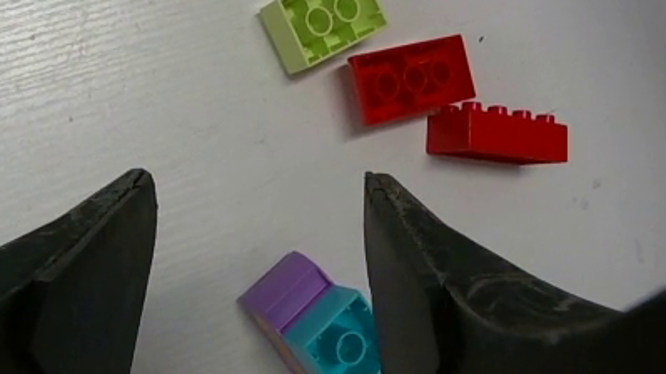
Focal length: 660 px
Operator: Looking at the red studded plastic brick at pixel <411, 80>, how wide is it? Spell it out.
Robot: three centimetres
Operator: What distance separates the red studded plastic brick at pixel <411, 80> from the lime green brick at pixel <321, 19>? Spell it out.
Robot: five centimetres
